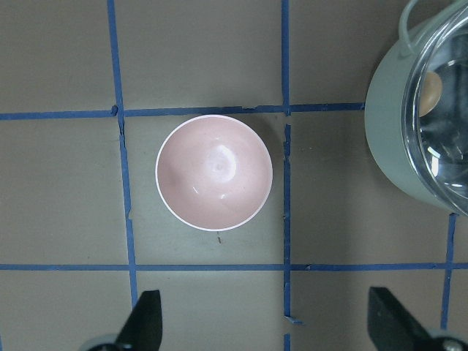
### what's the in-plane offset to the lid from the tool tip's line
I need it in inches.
right by 9.6 inches and up by 3.9 inches

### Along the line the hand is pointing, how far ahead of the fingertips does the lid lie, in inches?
about 11.2 inches

